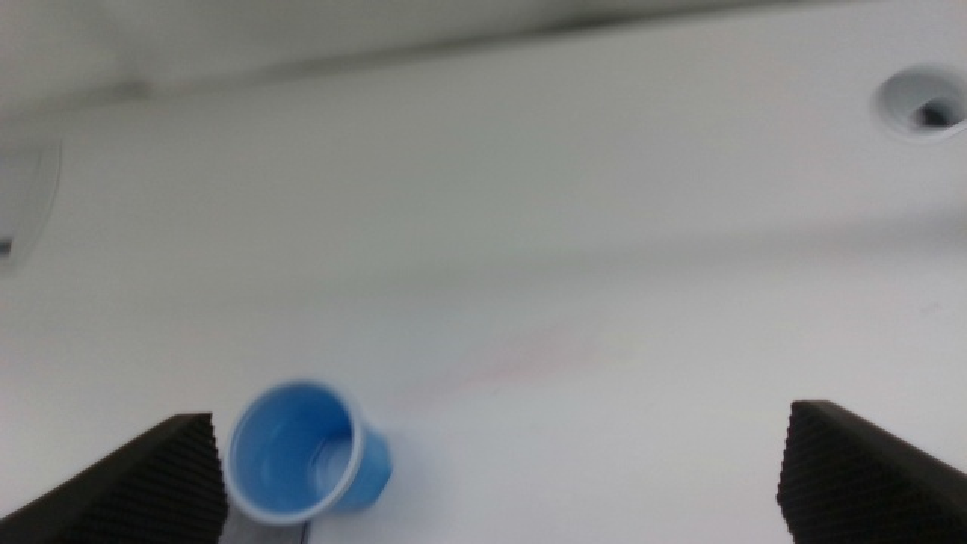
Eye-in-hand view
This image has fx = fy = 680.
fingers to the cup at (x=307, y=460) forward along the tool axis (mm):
235
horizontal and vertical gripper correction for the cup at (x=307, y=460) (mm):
110 to the left, 170 down
